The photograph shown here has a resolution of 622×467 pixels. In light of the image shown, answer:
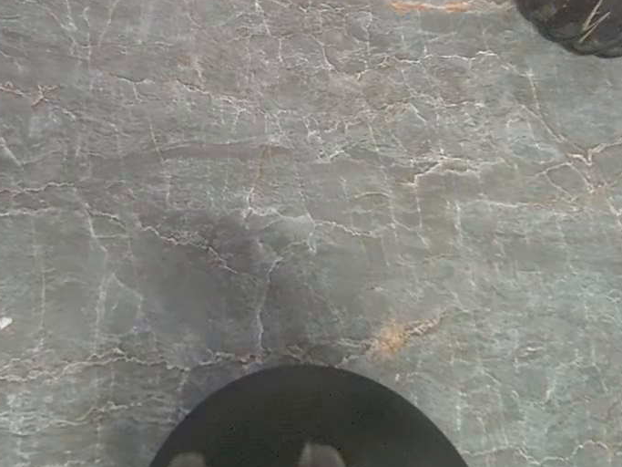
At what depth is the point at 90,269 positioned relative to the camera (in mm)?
262

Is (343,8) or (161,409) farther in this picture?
(343,8)

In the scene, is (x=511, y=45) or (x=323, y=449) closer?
(x=323, y=449)

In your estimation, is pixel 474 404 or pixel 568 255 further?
pixel 568 255

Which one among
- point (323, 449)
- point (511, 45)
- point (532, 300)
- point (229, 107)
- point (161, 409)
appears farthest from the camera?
point (511, 45)

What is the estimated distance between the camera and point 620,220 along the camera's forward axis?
353 millimetres

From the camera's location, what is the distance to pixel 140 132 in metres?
0.280

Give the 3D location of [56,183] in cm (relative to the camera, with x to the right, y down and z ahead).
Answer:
(-11.4, -2.1, 26.3)

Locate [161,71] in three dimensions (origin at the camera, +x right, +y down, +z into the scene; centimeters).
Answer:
(-7.3, -7.5, 28.9)

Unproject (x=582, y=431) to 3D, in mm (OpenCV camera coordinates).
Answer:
(124, 84, 319)

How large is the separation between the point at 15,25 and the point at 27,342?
5.42 inches

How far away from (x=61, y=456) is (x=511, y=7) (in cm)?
32.0

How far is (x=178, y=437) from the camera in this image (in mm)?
186

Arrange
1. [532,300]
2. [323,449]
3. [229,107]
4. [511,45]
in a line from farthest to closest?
1. [511,45]
2. [532,300]
3. [229,107]
4. [323,449]

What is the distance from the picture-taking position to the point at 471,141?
33.5 cm

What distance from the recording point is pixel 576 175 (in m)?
0.350

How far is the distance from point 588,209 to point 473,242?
0.241ft

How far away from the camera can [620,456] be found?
32.2 cm

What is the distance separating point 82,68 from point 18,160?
5.1 centimetres

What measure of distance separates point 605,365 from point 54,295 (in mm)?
263

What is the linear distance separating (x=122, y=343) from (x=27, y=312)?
41mm

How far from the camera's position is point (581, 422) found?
320mm

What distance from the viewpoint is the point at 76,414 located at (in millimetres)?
250
